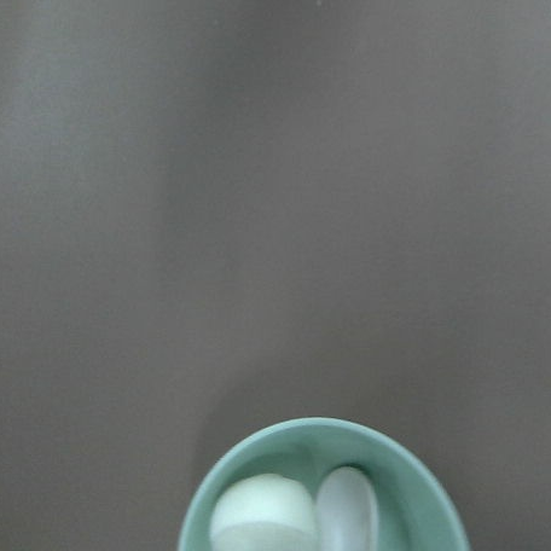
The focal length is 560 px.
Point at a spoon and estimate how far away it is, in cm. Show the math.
Position in the image: (348, 509)
Opposite edges: (315, 508), (376, 508)
Span in the image = 376 − 315 = 61 px
Physical span ≈ 3.2 cm
Distance from the camera = focal length × physical span ÷ span in the image = 560 × 3.2 ÷ 61 = 29.4 cm
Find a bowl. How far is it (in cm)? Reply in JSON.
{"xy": [433, 503], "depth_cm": 24.6}
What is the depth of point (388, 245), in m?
0.321
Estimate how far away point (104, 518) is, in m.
0.329
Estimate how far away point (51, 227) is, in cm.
37.7
